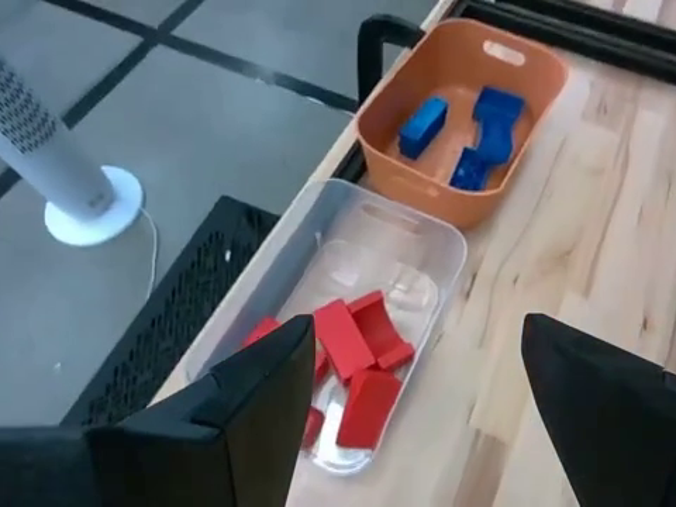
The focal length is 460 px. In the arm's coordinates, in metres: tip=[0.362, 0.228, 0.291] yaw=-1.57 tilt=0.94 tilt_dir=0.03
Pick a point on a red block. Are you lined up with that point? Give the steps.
Red block: pixel (373, 393)
Going straight down, the gripper lands at: (404, 492)
Offset right in the picture: about -0.021 m
Offset up in the picture: about 0.060 m
Picture right, in the arm's axes = (cos(yaw), sin(yaw)) = (cos(-1.57), sin(-1.57)) = (0.001, -1.000)
Picture up, in the arm's axes = (-sin(yaw), cos(yaw)) = (1.000, 0.001)
Move = offset right * picture right + offset up * picture up = -0.021 * (0.001, -1.000) + 0.060 * (1.000, 0.001) = (0.060, 0.021) m
New position = tip + move = (0.362, 0.228) + (0.060, 0.021) = (0.422, 0.249) m
Length of the move = sqrt(0.060^2 + 0.021^2) = 0.064 m
Lined up (within 0.02 m)? 0.064 >= 0.02, so no
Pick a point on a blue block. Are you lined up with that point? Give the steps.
Blue block: pixel (423, 126)
Going straight down, the gripper lands at: (404, 492)
Offset right in the picture: about 0.028 m
Offset up in the picture: about 0.328 m
Picture right, in the arm's axes = (cos(yaw), sin(yaw)) = (cos(-1.57), sin(-1.57)) = (0.001, -1.000)
Picture up, in the arm's axes = (-sin(yaw), cos(yaw)) = (1.000, 0.001)
Move = offset right * picture right + offset up * picture up = 0.028 * (0.001, -1.000) + 0.328 * (1.000, 0.001) = (0.328, -0.028) m
New position = tip + move = (0.362, 0.228) + (0.328, -0.028) = (0.690, 0.200) m
Length of the move = sqrt(0.328^2 + (-0.028)^2) = 0.329 m
Lined up (within 0.02 m)? 0.329 >= 0.02, so no
